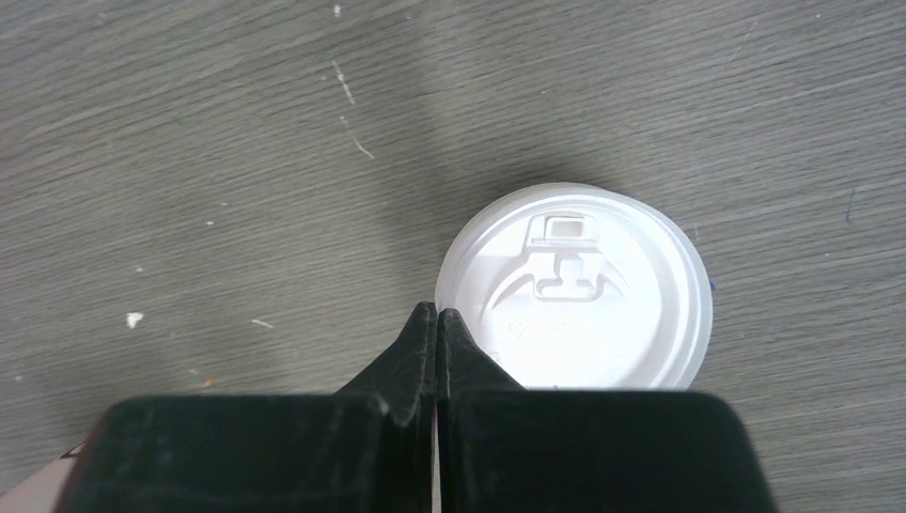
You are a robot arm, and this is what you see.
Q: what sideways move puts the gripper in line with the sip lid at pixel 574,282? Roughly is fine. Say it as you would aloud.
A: Five centimetres to the right
